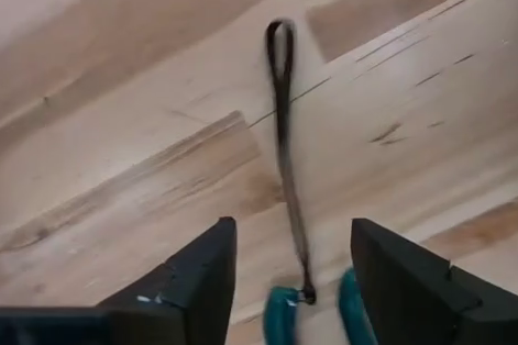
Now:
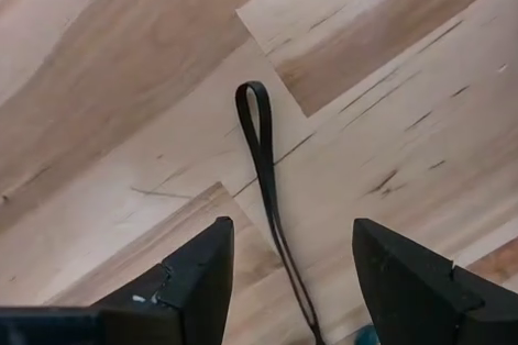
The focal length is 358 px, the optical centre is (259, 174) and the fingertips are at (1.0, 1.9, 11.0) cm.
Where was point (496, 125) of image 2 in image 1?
[494, 95]
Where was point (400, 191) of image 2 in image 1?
[399, 144]
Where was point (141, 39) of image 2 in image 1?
out of view
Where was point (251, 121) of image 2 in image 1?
[274, 60]
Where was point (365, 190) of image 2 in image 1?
[368, 138]
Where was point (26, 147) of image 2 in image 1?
[74, 54]
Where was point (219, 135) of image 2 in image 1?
[246, 67]
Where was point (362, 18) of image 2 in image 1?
out of view
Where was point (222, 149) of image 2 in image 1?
[246, 81]
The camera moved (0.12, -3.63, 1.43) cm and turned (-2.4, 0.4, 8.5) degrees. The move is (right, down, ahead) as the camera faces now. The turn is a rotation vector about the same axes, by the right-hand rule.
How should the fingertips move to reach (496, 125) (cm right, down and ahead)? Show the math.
In image 1: (494, 95)
Lens distortion: small
Without the rotation = (494, 95) rotated by (2.4, -0.4, -8.5) degrees = (478, 45)
Shift in y = 45 − 125 = -80 px
Pixels from centre = 45 − 174 = -129 px
Depth = (focal length × move down − pixels from centre × move ahead) ÷ shift = (358 × (-3.63) − (-129) × 1.43) ÷ (-80) = (-1299.54 − (-184.47)) ÷ (-80) = -1115.07 ÷ (-80) = 13.9 cm
Right of the camera = (x − centre x) × depth ÷ focal length = (496 − 259) × 13.9 ÷ 358 = 9.2 cm
Down from the camera = (y − centre y) × depth ÷ focal length = (125 − 174) × 13.9 ÷ 358 = -1.9 cm
Offset = (right, down, depth) − fingertips = (9.2, -1.9, 13.9) − (1.0, 1.9, 11.0) = (8.2, -3.8, 2.9) cm
Is that point where the fingertips would close? no
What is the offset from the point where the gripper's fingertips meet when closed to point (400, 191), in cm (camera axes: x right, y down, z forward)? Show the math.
In image 1: (399, 144)
Lens distortion: small
Without the rotation = (399, 144) rotated by (2.4, -0.4, -8.5) degrees = (390, 109)
Shift in y = 109 − 191 = -82 px
Pixels from centre = 109 − 174 = -65 px
Depth = (focal length × move down − pixels from centre × move ahead) ÷ shift = (358 × (-3.63) − (-65) × 1.43) ÷ (-82) = (-1299.54 − (-92.95)) ÷ (-82) = -1206.59 ÷ (-82) = 14.7 cm
Right of the camera = (x − centre x) × depth ÷ focal length = (400 − 259) × 14.7 ÷ 358 = 5.8 cm
Down from the camera = (y − centre y) × depth ÷ focal length = (191 − 174) × 14.7 ÷ 358 = 0.7 cm
Offset = (right, down, depth) − fingertips = (5.8, 0.7, 14.7) − (1.0, 1.9, 11.0) = (4.8, -1.2, 3.7) cm
Is that point where the fingertips would close? no
